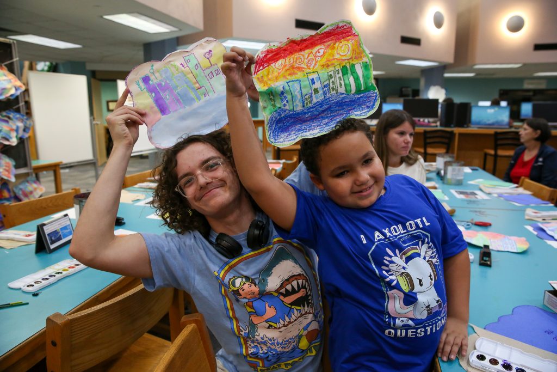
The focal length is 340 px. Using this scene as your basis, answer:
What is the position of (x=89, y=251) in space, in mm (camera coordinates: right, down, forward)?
(-510, 176, 930)

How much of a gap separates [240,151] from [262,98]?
0.14 meters

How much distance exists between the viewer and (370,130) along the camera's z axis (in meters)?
1.10

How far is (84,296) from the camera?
1.30 metres

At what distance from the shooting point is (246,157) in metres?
0.87

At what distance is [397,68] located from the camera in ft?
35.3

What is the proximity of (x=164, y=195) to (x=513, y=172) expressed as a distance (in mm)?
4242

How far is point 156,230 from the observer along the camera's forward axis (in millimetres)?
2045

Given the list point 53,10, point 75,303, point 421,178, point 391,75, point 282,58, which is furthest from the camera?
point 391,75

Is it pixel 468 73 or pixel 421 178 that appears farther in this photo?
pixel 468 73

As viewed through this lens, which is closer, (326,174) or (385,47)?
(326,174)

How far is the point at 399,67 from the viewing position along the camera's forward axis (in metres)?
10.6

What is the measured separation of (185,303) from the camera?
2670 mm

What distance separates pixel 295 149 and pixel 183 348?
647cm

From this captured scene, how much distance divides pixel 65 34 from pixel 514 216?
280 inches

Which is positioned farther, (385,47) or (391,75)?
(391,75)

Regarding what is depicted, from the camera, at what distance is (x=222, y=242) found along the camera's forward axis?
1030mm

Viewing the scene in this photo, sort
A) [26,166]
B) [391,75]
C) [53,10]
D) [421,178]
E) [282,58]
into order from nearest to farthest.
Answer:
[282,58]
[421,178]
[26,166]
[53,10]
[391,75]

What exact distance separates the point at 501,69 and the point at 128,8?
10696 millimetres

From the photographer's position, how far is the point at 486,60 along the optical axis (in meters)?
8.95

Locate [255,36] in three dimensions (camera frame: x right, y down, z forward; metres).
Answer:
(-0.42, -2.70, 6.21)

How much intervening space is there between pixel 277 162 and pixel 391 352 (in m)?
3.26

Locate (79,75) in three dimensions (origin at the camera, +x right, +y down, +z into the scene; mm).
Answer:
(-4001, -2205, 6918)
